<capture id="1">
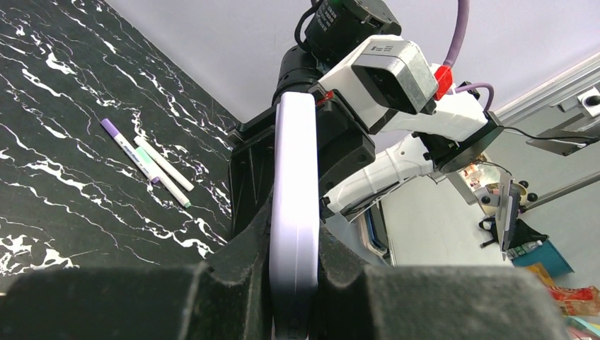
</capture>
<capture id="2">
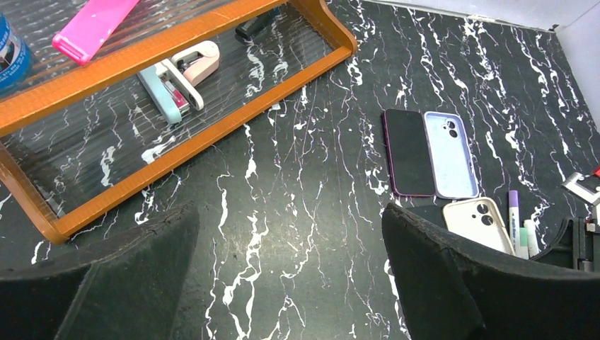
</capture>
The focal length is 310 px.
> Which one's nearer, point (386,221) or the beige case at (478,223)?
point (386,221)
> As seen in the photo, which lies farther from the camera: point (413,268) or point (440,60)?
point (440,60)
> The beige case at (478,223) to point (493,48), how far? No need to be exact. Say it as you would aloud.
sixteen inches
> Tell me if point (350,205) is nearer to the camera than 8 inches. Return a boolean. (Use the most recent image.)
false
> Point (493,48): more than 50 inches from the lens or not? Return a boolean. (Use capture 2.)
false
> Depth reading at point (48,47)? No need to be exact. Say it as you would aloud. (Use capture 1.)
eighteen inches
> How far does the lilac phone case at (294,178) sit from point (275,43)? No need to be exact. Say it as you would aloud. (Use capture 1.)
twenty-six inches
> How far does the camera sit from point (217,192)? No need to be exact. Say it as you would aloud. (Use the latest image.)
sixteen inches
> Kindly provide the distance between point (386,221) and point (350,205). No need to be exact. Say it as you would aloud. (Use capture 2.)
eleven inches
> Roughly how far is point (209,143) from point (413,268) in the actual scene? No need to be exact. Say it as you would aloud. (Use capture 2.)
thirteen inches
